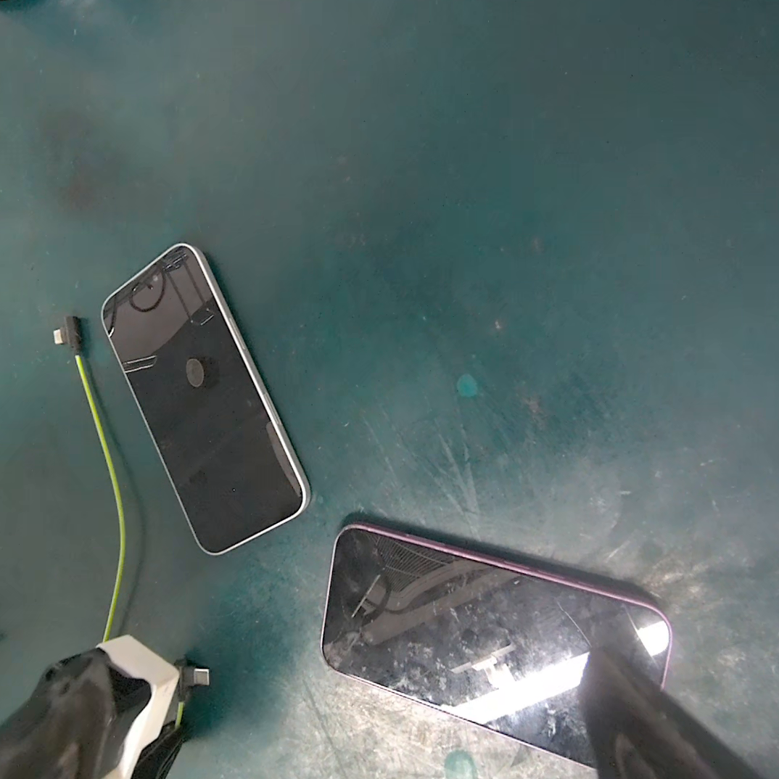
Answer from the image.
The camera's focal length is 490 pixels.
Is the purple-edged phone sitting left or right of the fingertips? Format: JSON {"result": "right"}
